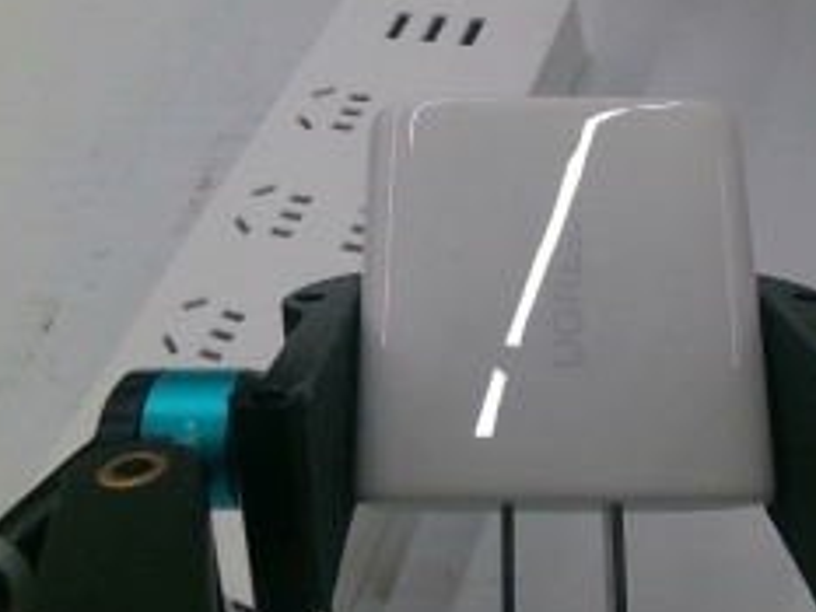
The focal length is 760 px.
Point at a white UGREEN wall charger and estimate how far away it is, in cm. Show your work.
Position in the image: (562, 386)
Endpoints: (565, 99), (565, 505)
Size in the image = 505 − 99 = 406 px
True size ≈ 5.2 cm
Depth = focal length × true size / size in the image = 760 × 5.2 / 406 = 9.7 cm
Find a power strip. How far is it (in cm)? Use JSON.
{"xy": [436, 36], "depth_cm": 25.3}
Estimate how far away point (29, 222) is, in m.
0.298
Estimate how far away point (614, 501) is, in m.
0.089
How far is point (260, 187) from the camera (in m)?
0.236
